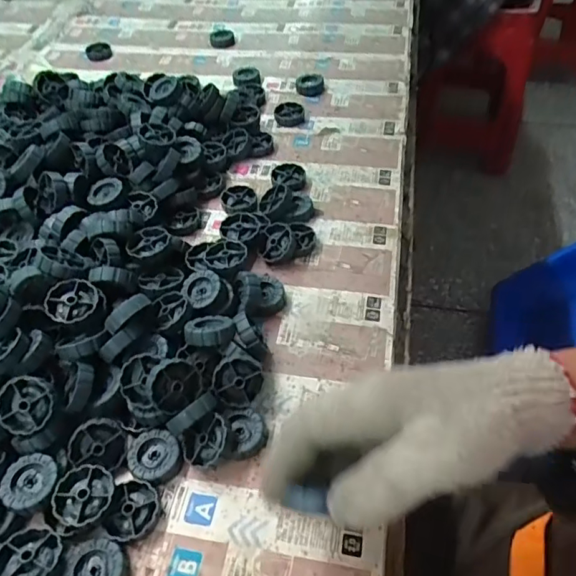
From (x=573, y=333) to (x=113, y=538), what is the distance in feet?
3.55

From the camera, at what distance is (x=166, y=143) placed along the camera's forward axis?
21.16 inches

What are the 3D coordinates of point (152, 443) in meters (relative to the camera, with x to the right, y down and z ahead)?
(-0.101, 0.116, 0.372)

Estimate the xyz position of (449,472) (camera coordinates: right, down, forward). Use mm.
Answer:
(80, 91, 244)

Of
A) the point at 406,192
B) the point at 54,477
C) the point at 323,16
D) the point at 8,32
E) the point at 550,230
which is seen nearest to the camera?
the point at 54,477

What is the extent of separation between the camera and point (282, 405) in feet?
1.31

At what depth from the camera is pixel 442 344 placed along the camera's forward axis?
1.19 metres

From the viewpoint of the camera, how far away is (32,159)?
50.5 cm

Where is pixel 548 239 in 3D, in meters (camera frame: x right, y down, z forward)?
(0.756, -0.140, 1.439)

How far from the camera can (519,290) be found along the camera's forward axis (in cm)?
110.8

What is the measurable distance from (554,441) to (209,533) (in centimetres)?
22.7

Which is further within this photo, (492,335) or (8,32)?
(492,335)

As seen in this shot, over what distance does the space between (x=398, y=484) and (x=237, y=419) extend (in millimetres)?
168

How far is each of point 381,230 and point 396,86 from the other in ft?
0.85

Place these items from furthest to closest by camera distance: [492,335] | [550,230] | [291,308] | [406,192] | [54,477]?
1. [550,230]
2. [492,335]
3. [406,192]
4. [291,308]
5. [54,477]

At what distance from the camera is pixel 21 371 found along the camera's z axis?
1.213ft

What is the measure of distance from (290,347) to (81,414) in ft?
0.57

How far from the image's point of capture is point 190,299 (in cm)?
43.1

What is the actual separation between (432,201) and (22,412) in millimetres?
1209

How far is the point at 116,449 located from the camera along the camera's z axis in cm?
36.4

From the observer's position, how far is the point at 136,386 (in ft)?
1.22

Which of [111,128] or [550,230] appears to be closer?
[111,128]

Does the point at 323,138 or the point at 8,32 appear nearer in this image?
the point at 323,138
